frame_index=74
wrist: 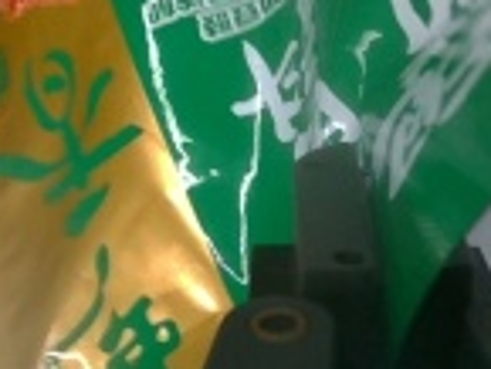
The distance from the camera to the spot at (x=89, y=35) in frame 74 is 7 in.
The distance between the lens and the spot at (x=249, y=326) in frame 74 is 3 in.
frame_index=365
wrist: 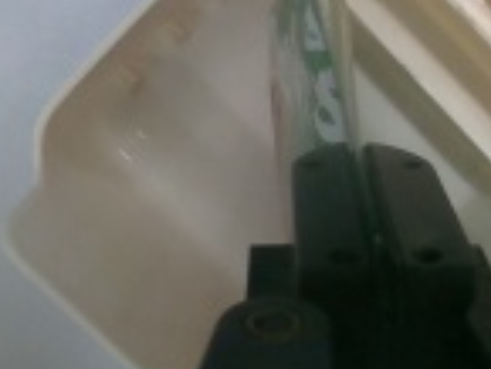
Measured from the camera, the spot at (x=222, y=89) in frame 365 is 11 in away.
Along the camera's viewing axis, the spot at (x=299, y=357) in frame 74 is 3 in out.
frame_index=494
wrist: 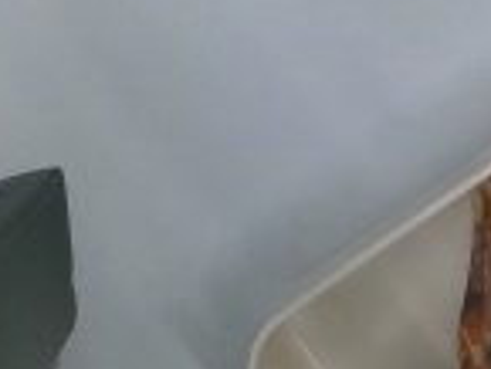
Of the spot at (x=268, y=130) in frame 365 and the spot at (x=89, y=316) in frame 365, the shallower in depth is the spot at (x=89, y=316) in frame 365.
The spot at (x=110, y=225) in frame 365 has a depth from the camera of 11 in.
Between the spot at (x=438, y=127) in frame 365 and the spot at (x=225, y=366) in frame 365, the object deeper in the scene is the spot at (x=438, y=127) in frame 365.
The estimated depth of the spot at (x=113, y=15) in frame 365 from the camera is 11 in.
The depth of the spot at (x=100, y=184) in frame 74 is 6 in.
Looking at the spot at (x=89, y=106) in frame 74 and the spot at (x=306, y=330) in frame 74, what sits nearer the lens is the spot at (x=306, y=330) in frame 74.
